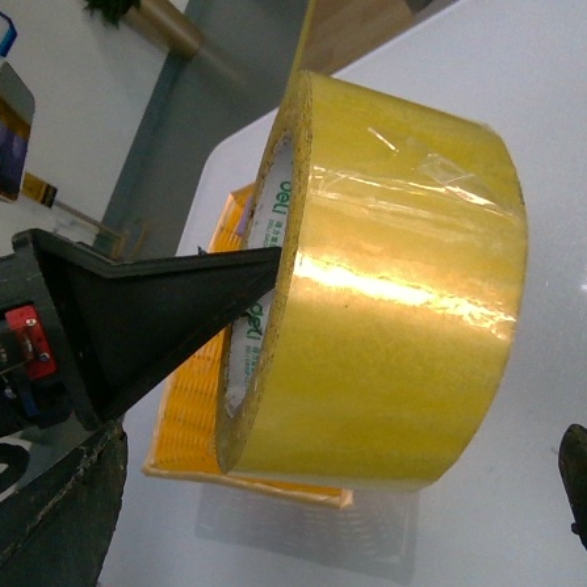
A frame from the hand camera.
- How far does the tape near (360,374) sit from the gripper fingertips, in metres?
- 0.015 metres
